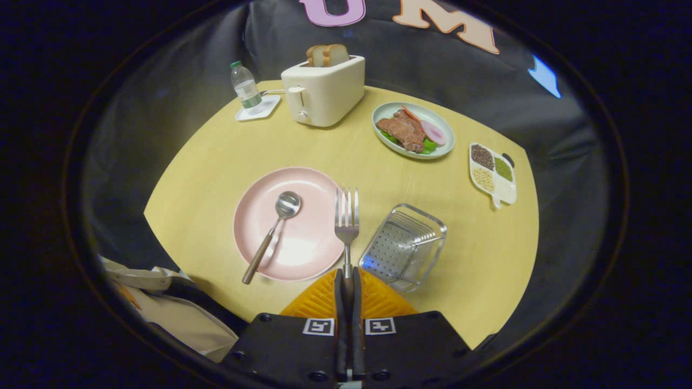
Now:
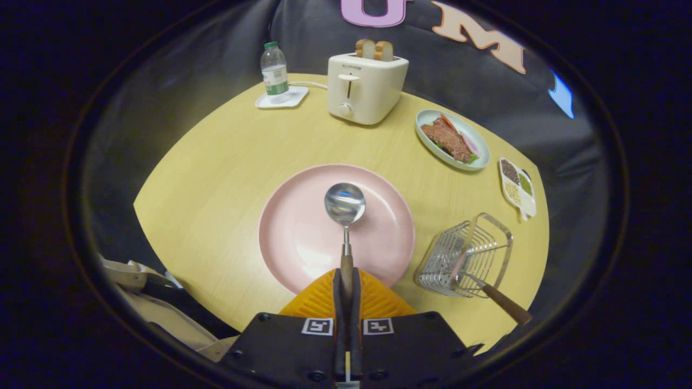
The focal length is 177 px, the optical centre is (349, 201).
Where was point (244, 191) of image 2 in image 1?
[227, 195]
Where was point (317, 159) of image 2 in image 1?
[281, 163]
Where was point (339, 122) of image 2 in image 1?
[302, 127]
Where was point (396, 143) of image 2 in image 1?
[351, 141]
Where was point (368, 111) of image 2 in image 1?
[322, 115]
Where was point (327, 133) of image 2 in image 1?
[291, 139]
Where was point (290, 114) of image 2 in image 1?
[263, 124]
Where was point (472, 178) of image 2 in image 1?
[431, 167]
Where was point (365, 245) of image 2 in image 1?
[317, 238]
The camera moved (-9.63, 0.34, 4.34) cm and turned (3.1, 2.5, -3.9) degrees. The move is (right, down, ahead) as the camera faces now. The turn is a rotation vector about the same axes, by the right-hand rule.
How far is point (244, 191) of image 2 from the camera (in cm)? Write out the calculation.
In image 1: (227, 195)
Lens distortion: too large to triangulate
Depth by eye: about 26.5 cm
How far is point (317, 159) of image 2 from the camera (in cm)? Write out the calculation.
In image 1: (281, 163)
Lens distortion: too large to triangulate
Depth by eye: about 30.6 cm
